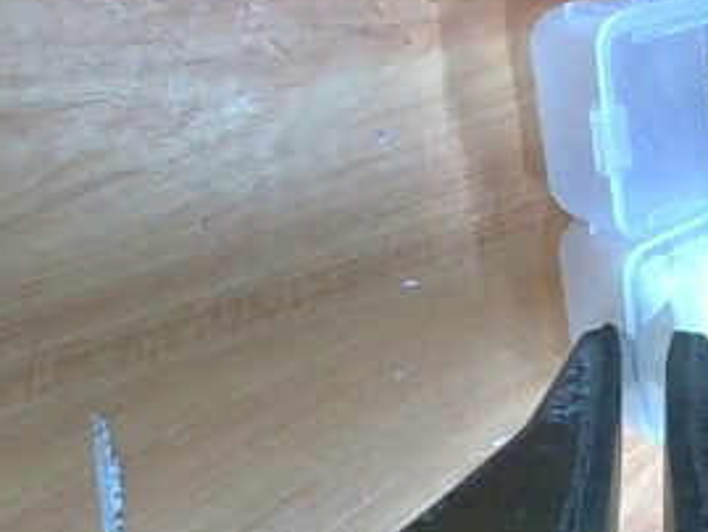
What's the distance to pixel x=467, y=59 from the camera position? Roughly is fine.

146 mm

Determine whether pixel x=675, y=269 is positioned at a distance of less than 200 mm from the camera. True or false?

true

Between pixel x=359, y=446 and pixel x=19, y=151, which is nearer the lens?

pixel x=19, y=151

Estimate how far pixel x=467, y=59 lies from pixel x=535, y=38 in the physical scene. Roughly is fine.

11 mm

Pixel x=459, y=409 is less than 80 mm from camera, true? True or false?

false

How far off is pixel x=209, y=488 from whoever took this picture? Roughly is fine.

143 mm

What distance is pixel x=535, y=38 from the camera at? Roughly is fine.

139 mm

